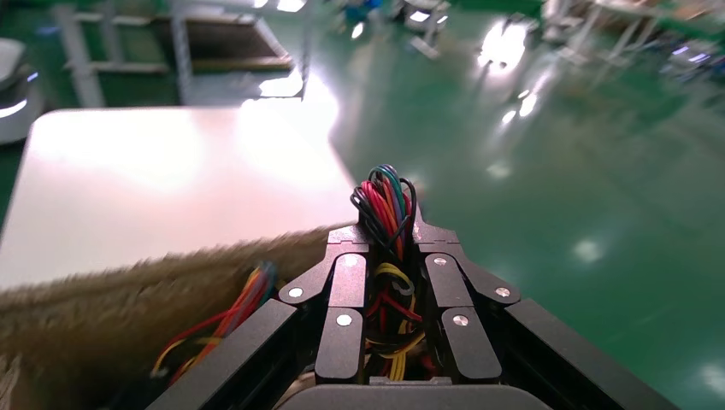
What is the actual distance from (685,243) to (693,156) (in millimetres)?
1191

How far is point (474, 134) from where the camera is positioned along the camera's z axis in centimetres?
244.4

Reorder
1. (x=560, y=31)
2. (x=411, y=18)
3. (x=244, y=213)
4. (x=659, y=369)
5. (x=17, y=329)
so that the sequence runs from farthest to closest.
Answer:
(x=560, y=31), (x=411, y=18), (x=659, y=369), (x=244, y=213), (x=17, y=329)

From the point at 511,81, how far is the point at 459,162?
4.996 ft

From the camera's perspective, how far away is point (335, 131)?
2.168 meters

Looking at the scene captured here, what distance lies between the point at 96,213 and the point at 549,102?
3.242 metres

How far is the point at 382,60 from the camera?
309.8cm

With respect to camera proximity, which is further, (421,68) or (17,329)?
(421,68)

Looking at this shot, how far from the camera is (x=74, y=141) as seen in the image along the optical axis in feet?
2.410

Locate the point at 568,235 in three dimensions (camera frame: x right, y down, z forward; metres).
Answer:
(1.026, 0.132, 1.865)

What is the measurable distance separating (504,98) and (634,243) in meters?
1.494

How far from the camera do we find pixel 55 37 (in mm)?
2257

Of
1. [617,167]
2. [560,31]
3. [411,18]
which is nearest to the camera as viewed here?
[617,167]

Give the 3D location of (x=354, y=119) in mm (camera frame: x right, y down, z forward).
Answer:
(-65, -559, 2313)

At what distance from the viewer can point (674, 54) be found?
14.569 feet

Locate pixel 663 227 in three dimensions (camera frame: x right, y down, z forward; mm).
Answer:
(1649, 102, 2036)

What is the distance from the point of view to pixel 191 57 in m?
1.532

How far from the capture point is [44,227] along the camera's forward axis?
1.885 feet

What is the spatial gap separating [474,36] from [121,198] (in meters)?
4.185

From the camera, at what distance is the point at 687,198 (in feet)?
7.535

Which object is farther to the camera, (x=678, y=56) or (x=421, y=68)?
(x=678, y=56)

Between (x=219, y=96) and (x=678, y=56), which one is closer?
(x=219, y=96)

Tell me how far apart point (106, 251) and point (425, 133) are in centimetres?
200.8
